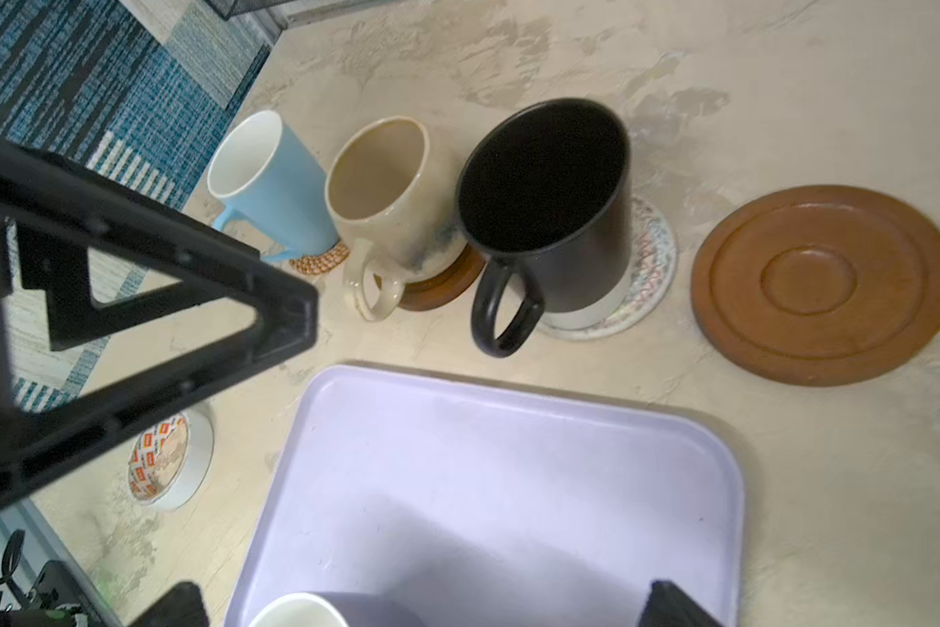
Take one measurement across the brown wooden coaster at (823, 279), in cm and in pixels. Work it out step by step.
Physical size ≈ 11.0 cm
Edge pixels: (825, 186), (825, 385)
Size in the image = 385 − 186 = 199 px
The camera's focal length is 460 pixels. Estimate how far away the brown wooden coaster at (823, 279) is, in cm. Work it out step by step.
Depth = focal length × physical size / size in the image = 460 × 11.0 / 199 = 25.4 cm
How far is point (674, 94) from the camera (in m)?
0.340
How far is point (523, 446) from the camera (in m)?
0.297
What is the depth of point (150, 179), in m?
0.683
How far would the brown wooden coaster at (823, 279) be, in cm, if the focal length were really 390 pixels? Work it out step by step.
Depth = focal length × physical size / size in the image = 390 × 11.0 / 199 = 21.6 cm
